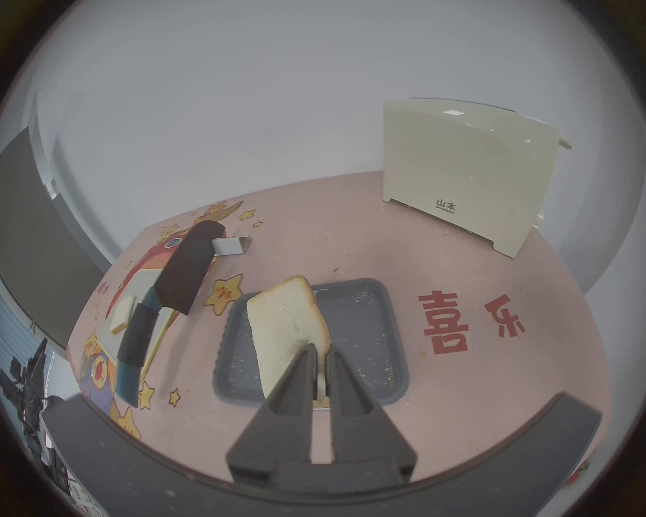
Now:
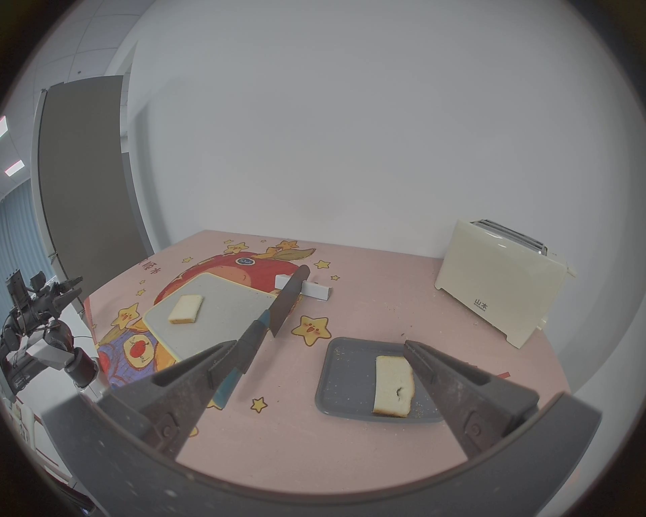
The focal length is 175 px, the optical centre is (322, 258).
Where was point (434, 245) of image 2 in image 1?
[377, 155]
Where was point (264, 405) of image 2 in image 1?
[178, 397]
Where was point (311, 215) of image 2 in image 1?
[228, 167]
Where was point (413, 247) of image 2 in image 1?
[353, 164]
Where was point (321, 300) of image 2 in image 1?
[237, 255]
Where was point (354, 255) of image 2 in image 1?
[284, 193]
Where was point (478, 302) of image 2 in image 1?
[441, 204]
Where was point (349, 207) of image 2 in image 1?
[262, 140]
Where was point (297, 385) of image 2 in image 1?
[205, 368]
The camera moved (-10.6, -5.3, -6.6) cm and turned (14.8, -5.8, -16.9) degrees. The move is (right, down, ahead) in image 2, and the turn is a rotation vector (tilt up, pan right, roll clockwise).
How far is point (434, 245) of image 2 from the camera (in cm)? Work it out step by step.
Match in image 1: (377, 155)
Lens distortion: too large to triangulate
Estimated depth ≈ 45.5 cm
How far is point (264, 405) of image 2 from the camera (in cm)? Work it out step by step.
Match in image 1: (178, 397)
Lens distortion: too large to triangulate
Estimated depth ≈ 16.4 cm
